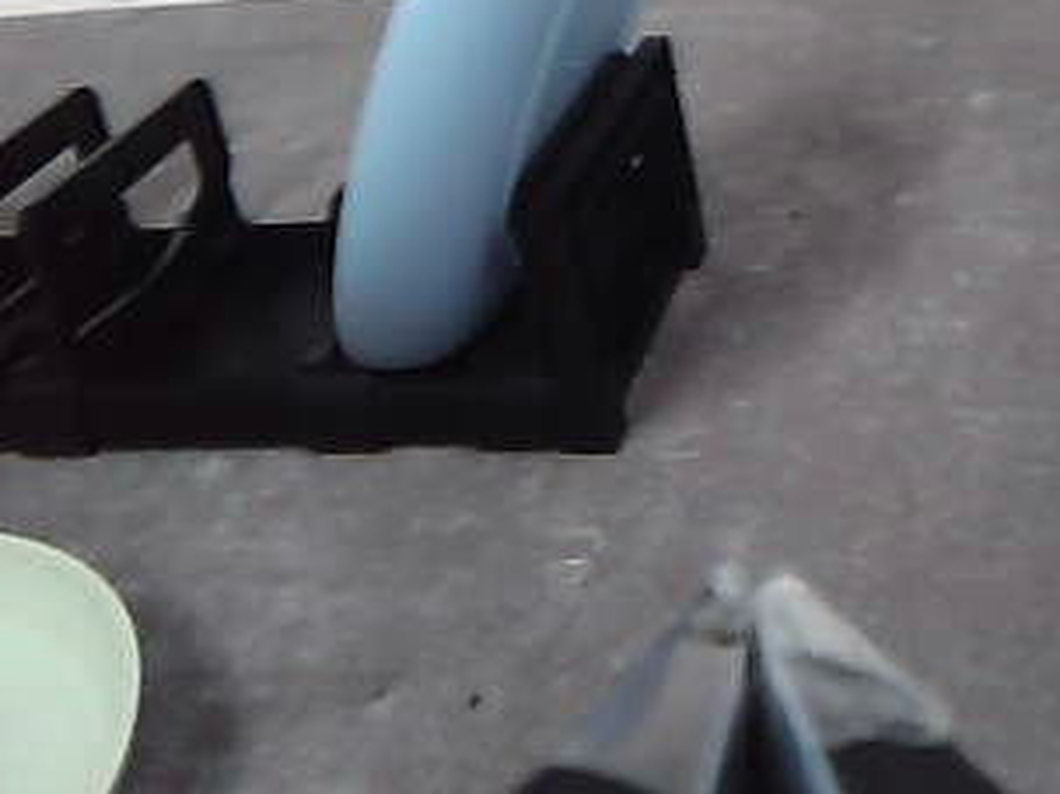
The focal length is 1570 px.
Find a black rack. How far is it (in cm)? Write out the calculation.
Location: (85, 330)
Edges: (153, 114), (156, 446)
Size in pixels = sqrt((156 - 153)^2 + (446 - 114)^2) = 332 px
Real size ≈ 10.8 cm
Distance from the camera = focal length * real size / size in pixels = 1570 * 10.8 / 332 = 51.1 cm
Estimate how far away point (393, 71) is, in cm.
35.6
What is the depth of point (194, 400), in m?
0.458
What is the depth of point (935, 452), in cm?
40.9
